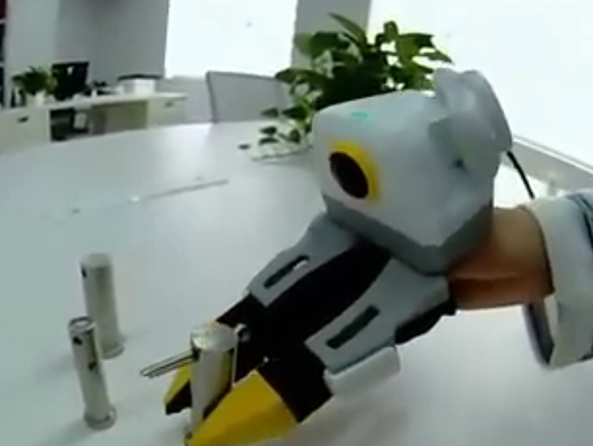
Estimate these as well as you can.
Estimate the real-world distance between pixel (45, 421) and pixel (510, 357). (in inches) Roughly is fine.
Approximately 14 inches.

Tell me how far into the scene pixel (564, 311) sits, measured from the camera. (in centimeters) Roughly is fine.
Estimated at 19 centimeters.

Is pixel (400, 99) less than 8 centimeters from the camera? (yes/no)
no

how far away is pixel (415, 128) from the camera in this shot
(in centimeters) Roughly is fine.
About 15 centimeters from the camera.

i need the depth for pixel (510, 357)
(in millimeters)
Around 301 millimeters.

